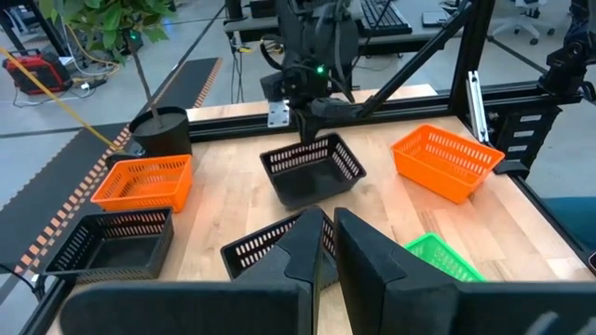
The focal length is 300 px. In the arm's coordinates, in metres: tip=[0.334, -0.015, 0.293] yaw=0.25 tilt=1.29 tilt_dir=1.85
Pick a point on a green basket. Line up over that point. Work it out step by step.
Green basket: pixel (426, 247)
Spot straight below the gripper: below the picture
Offset right in the picture ≈ 0.130 m
Offset up in the picture ≈ 0.183 m
Picture right, in the arm's axes = (cos(yaw), sin(yaw)) = (cos(0.25), sin(0.25)) = (0.969, 0.247)
Picture up, in the arm's axes = (-sin(yaw), cos(yaw)) = (-0.247, 0.969)
Move = offset right × picture right + offset up × picture up = 0.130 × (0.969, 0.247) + 0.183 × (-0.247, 0.969) = (0.081, 0.209) m
Target = tip + move = (0.334, -0.015) + (0.081, 0.209) = (0.415, 0.194) m
Distance to move = √(0.081² + 0.209²) = 0.224 m
Lined up already (within 0.02 m)? 0.224 ≥ 0.02, so no
